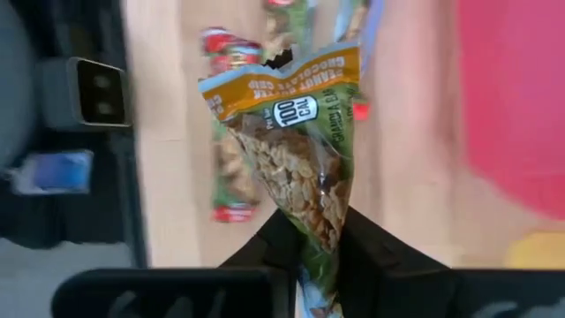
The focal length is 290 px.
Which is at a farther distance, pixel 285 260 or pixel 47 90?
pixel 47 90

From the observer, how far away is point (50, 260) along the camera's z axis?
242 mm

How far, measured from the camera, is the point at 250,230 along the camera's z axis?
21.4 cm

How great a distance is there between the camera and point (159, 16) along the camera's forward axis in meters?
0.21

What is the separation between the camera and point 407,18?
0.18 m

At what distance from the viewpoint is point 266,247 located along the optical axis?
6.8 centimetres

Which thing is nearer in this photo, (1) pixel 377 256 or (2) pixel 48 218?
(1) pixel 377 256

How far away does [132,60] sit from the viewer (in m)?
0.21

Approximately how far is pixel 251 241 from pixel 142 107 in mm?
185

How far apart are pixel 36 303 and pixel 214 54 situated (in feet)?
0.86

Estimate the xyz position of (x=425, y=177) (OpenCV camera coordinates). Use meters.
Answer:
(0.093, 0.010, 0.191)

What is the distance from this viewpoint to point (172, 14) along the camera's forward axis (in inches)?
8.12

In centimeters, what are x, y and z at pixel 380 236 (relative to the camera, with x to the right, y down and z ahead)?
(2.5, 1.9, 7.4)

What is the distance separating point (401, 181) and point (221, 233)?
0.14m

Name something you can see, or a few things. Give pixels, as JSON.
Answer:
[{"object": "orange-teal bar", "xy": [296, 151]}]

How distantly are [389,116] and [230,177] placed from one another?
0.367ft

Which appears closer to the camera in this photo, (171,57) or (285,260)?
(285,260)

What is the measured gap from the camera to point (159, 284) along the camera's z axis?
0.119ft
